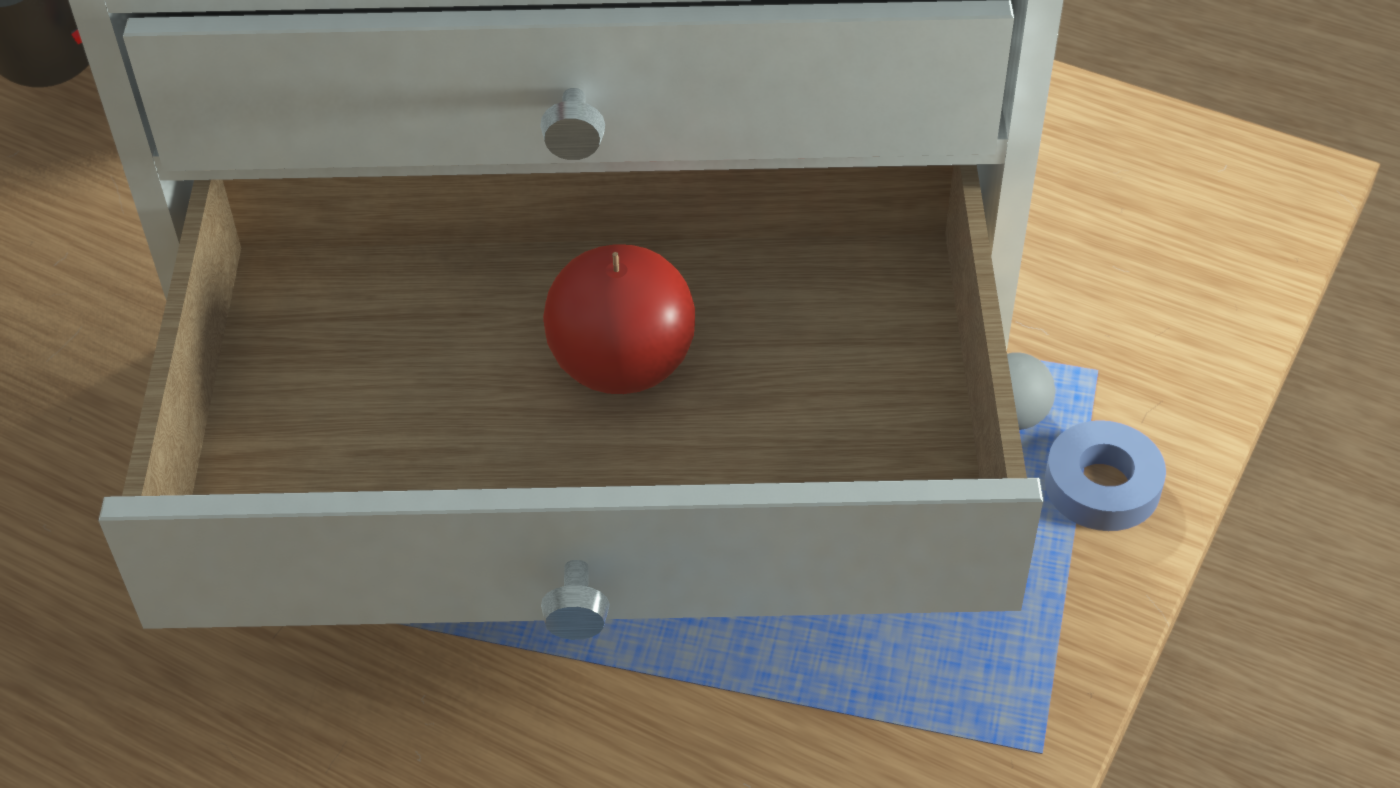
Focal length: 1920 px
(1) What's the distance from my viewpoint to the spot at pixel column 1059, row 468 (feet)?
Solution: 3.7 feet
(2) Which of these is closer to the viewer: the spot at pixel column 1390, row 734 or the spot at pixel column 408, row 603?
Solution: The spot at pixel column 408, row 603
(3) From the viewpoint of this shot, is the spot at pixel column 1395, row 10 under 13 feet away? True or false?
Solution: True
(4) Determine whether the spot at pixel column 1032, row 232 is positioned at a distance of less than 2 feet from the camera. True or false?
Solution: False
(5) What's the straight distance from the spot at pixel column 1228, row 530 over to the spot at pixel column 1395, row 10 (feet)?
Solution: 3.4 feet
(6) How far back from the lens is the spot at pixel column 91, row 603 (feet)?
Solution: 3.6 feet
